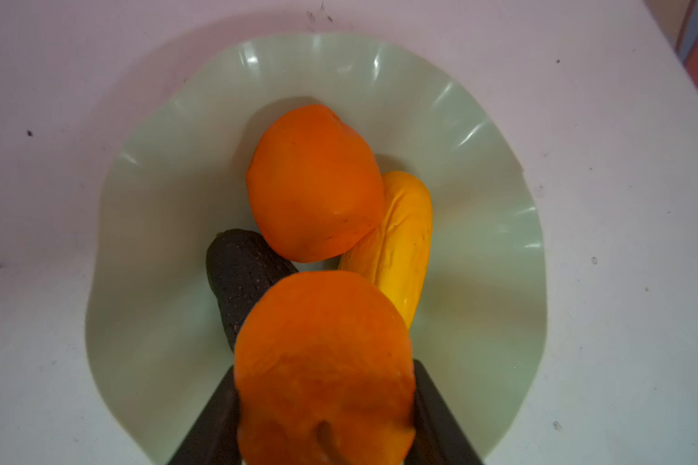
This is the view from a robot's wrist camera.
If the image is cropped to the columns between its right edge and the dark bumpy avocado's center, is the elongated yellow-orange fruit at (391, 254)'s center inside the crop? yes
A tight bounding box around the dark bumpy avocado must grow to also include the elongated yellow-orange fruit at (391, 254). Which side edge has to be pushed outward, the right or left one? right
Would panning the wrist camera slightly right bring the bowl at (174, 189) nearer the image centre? no
